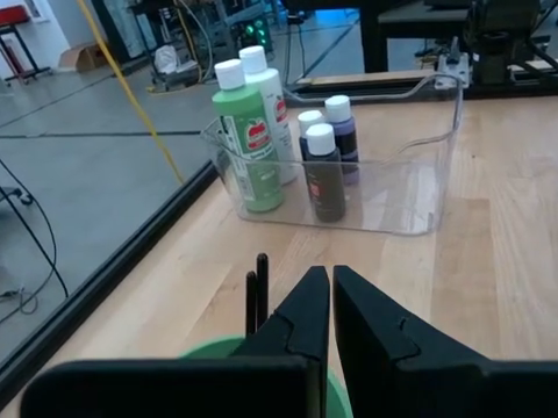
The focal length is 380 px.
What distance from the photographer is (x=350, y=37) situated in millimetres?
4026

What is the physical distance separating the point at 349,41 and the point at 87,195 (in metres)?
2.950

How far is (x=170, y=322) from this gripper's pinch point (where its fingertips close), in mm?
262

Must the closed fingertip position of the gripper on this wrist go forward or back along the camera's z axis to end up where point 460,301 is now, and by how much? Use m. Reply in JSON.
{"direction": "forward", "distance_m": 0.178}

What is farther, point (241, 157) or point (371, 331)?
point (241, 157)

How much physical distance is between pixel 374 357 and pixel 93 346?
1.079 ft

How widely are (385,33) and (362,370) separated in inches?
41.82

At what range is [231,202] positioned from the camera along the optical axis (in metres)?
0.439

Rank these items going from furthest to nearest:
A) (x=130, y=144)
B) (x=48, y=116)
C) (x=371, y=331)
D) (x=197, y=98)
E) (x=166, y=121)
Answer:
(x=48, y=116) > (x=197, y=98) > (x=166, y=121) > (x=130, y=144) > (x=371, y=331)

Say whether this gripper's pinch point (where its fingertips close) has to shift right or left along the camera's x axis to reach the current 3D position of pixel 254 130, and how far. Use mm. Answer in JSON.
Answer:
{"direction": "left", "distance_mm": 39}

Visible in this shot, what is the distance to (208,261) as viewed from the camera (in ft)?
1.281

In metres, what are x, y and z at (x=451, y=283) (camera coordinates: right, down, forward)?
(0.142, 0.062, 0.303)

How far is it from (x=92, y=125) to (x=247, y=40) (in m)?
1.840

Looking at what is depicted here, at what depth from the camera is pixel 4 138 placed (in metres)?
3.877

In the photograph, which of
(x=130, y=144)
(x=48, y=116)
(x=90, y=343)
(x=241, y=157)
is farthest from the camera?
(x=48, y=116)

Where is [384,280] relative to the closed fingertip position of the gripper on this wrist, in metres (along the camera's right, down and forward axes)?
(0.077, 0.042, 0.213)

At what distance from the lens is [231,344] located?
154 mm

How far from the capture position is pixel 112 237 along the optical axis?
77.87 inches

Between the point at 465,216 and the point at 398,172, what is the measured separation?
0.097 m

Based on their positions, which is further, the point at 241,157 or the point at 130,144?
the point at 130,144

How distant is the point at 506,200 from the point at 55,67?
6537 mm

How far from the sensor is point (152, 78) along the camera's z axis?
4.421 meters

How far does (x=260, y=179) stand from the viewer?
0.398 meters

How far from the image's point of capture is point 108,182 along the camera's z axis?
2.537 meters

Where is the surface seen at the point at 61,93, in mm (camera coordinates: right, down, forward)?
(-2739, -1454, 4804)

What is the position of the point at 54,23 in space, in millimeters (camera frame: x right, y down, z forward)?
(-3056, -2521, 5197)

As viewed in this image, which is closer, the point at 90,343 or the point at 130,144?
the point at 90,343
